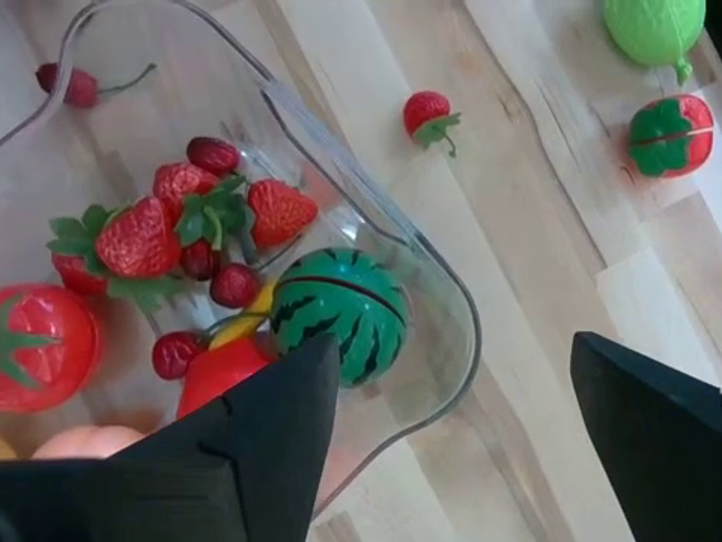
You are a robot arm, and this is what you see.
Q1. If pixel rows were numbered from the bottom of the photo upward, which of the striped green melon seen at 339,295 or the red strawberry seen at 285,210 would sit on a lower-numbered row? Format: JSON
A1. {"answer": "the striped green melon"}

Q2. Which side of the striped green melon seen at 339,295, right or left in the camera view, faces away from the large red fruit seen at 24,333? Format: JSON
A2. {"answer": "right"}

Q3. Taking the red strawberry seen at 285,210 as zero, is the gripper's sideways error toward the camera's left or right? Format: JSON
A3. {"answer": "right"}

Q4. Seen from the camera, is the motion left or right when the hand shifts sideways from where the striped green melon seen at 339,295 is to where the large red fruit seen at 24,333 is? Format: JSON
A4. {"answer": "left"}

